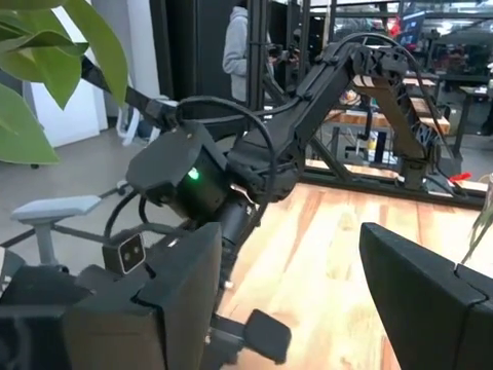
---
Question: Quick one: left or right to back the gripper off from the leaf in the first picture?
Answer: Right.

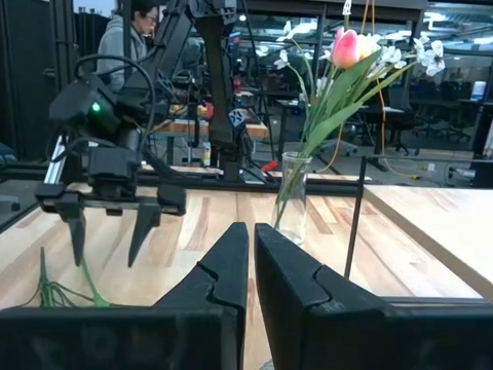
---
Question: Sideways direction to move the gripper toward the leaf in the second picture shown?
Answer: Right.

